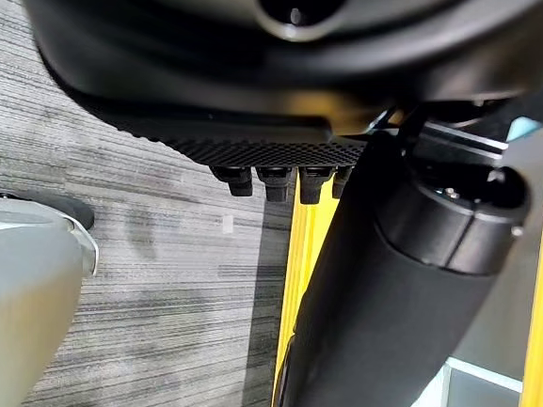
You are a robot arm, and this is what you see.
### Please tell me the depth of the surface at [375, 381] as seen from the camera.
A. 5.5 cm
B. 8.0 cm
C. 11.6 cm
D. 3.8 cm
B. 8.0 cm

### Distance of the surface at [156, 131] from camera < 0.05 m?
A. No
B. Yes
A. No

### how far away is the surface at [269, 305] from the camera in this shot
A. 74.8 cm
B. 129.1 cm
A. 74.8 cm

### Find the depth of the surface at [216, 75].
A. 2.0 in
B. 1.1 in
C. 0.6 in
A. 2.0 in

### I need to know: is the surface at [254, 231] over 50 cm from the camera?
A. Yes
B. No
A. Yes

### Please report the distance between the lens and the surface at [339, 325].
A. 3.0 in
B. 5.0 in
A. 3.0 in

